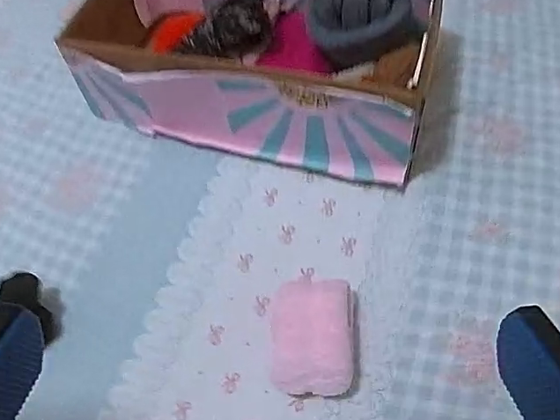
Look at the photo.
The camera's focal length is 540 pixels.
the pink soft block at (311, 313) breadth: 5 centimetres
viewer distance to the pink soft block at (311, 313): 34 centimetres
